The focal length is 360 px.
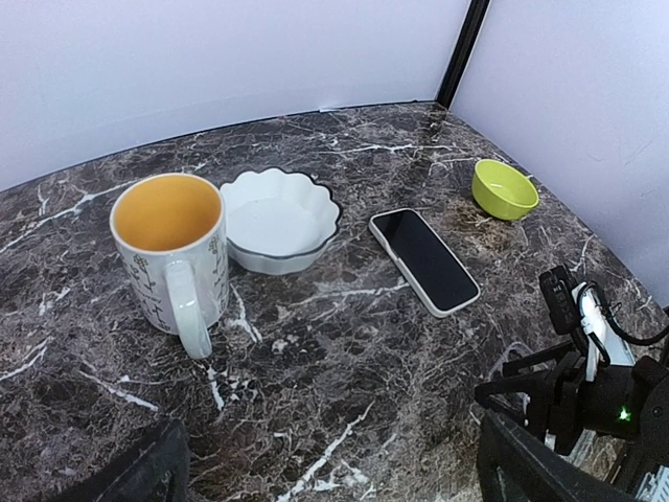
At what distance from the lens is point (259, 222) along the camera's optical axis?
1.320ft

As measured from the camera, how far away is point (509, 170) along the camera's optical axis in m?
0.524

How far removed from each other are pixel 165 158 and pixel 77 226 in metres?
0.162

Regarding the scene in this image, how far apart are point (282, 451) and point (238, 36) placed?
0.545m

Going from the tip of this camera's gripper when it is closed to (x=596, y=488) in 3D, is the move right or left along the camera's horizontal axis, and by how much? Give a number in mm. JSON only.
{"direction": "right", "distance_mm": 51}

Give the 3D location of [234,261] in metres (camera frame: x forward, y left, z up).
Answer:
(0.371, 0.096, -0.010)

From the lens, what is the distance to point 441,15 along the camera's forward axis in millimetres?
635

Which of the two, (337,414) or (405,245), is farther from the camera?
(405,245)

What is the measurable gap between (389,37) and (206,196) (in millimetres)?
562

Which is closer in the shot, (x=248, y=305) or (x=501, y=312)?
(x=248, y=305)

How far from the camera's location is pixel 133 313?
0.307 m

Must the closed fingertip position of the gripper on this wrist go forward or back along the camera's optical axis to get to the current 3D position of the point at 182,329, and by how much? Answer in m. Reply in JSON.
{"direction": "forward", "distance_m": 0.123}

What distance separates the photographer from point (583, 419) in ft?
0.680

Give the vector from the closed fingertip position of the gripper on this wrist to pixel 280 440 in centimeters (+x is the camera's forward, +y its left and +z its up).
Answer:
(16.8, 3.9, -9.7)

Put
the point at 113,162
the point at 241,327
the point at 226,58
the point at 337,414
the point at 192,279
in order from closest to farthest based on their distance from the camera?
the point at 192,279
the point at 337,414
the point at 241,327
the point at 113,162
the point at 226,58

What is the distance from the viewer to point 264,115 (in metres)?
0.610

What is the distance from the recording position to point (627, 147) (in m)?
0.492

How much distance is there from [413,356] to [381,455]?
10.5 cm

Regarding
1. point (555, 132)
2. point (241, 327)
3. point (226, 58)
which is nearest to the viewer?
point (241, 327)

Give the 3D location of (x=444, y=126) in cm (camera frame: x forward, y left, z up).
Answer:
(69.2, -24.8, 26.5)

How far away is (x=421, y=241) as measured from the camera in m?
0.423

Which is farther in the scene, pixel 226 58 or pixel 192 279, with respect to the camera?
pixel 226 58

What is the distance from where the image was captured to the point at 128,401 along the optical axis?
253 millimetres

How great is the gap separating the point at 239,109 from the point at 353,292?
1.281 feet

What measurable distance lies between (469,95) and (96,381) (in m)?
0.914

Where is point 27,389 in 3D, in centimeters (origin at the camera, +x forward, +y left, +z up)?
(23.0, 27.0, -12.4)

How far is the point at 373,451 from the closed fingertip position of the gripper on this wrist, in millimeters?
209
